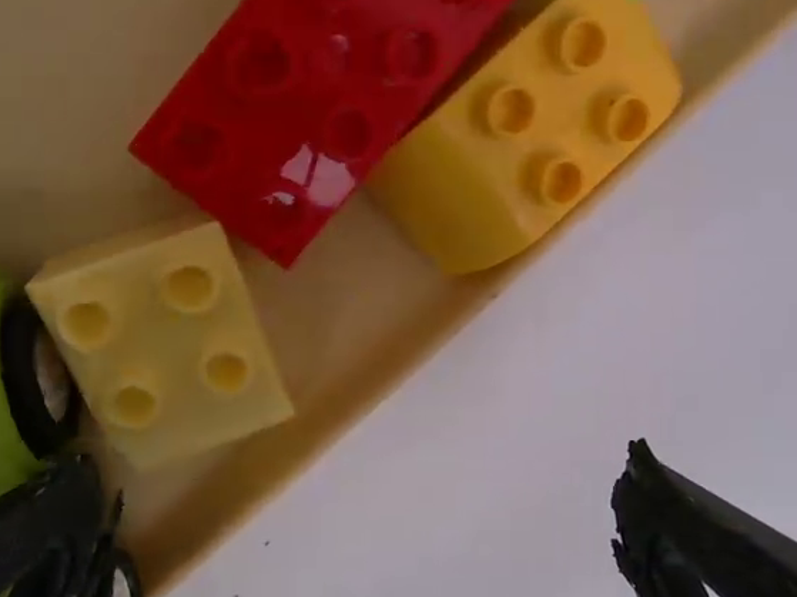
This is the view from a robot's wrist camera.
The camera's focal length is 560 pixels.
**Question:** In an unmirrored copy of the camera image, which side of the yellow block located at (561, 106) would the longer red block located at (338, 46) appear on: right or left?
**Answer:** left

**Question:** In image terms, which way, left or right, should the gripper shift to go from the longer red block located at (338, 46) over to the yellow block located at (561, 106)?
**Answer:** right

